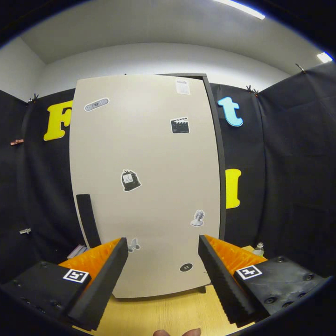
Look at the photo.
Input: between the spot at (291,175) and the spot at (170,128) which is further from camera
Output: the spot at (291,175)
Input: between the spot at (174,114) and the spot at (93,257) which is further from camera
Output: the spot at (174,114)
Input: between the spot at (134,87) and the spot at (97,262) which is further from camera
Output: the spot at (134,87)
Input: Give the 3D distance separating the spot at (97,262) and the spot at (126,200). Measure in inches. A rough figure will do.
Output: 10 in
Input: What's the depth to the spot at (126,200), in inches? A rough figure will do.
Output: 13 in
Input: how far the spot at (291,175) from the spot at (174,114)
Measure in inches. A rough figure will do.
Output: 37 in
